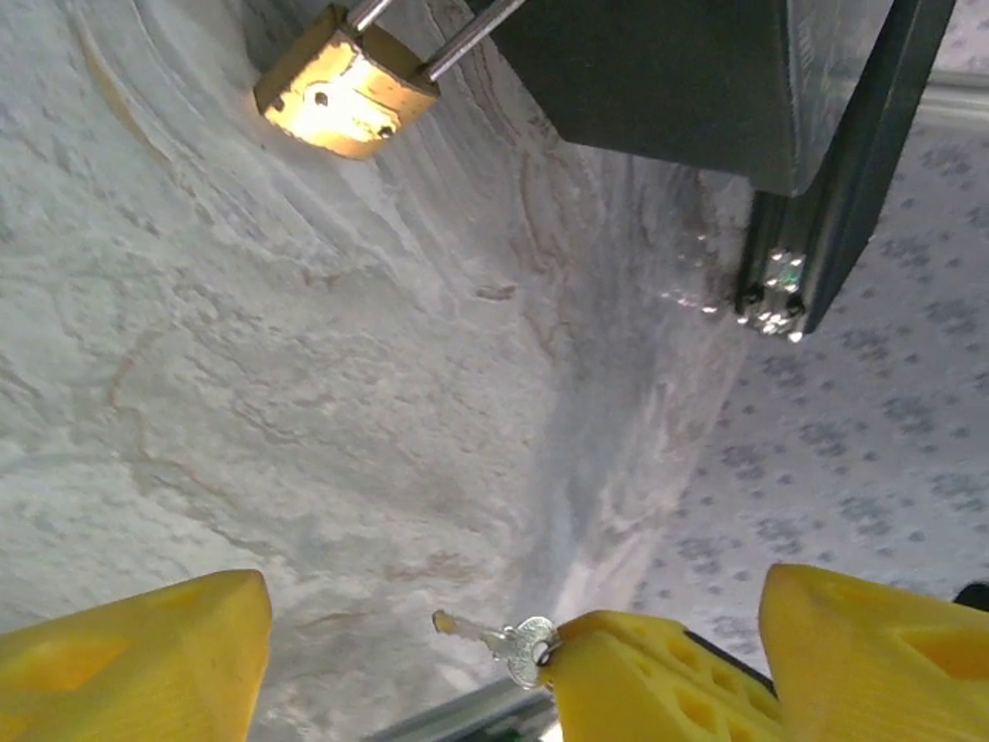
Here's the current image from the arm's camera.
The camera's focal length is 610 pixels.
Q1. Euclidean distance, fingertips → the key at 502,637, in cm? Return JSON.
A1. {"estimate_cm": 5.7}

